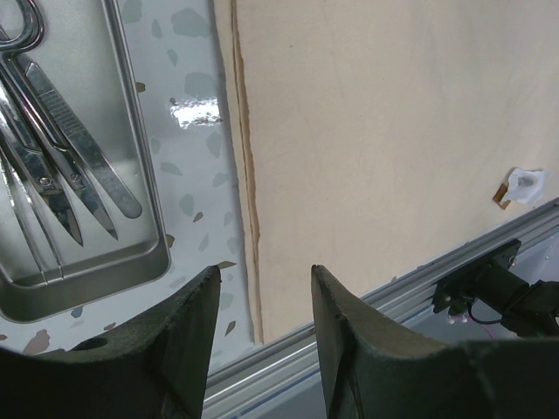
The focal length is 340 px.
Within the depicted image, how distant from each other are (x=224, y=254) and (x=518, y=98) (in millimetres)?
353

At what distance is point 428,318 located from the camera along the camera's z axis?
21.51 inches

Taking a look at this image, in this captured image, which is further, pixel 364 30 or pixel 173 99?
pixel 364 30

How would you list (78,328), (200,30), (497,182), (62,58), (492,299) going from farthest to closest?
(492,299)
(497,182)
(78,328)
(200,30)
(62,58)

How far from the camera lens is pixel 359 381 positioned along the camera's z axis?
6.0 cm

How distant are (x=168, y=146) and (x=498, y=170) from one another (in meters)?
0.404

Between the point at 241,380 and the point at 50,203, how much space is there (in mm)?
270

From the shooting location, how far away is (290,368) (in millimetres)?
403

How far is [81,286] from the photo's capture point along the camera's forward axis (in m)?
0.203

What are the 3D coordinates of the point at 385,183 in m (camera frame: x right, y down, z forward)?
(0.094, -0.027, 0.320)

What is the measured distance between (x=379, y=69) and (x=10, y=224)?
25.3cm

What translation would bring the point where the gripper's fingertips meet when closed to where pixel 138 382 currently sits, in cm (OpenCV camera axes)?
(-1.8, 0.6, -8.9)

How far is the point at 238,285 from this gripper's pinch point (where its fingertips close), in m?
0.151

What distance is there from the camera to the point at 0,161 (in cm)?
16.2

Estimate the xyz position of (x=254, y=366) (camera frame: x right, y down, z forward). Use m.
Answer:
(-0.033, 0.167, 0.369)

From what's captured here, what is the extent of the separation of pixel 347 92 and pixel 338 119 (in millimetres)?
19

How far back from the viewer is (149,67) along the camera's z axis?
0.178 m

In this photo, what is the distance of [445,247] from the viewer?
1.494ft

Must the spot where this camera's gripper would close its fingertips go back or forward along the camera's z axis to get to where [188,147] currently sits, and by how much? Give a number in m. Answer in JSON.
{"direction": "forward", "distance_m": 0.061}

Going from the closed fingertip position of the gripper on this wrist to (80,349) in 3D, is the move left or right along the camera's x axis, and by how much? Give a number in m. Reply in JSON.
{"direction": "left", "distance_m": 0.032}

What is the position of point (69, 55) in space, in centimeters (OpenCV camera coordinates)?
(-10.1, -7.3, 15.7)

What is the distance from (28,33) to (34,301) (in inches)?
5.51

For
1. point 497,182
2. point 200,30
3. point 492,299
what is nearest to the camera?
point 200,30

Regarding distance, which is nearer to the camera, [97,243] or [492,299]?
[97,243]

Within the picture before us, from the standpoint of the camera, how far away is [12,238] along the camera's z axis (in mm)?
182

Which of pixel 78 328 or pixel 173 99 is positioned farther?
pixel 78 328

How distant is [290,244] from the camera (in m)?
0.293
